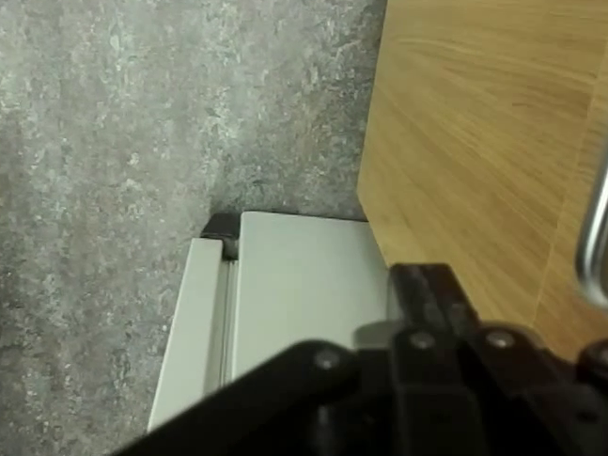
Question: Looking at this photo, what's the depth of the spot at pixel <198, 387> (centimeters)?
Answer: Around 51.5 centimeters

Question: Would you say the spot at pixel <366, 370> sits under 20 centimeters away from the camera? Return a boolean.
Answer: True

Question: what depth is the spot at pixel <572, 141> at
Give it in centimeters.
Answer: Around 29.5 centimeters

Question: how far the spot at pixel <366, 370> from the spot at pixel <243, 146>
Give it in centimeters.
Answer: Around 83.0 centimeters

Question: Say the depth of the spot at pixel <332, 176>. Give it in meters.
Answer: Around 0.961 meters

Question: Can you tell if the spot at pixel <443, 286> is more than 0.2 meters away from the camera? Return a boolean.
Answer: False

